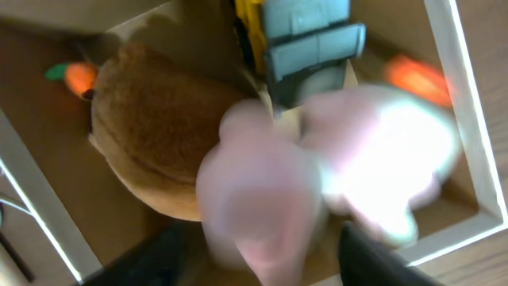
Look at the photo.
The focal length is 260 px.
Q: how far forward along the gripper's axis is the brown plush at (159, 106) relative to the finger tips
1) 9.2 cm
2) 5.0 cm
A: 2
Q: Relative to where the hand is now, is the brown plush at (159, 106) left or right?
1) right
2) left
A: 2
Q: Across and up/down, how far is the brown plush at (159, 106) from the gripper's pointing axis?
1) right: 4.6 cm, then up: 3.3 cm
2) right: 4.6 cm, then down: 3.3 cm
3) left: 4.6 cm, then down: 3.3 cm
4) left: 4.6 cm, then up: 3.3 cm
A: 4
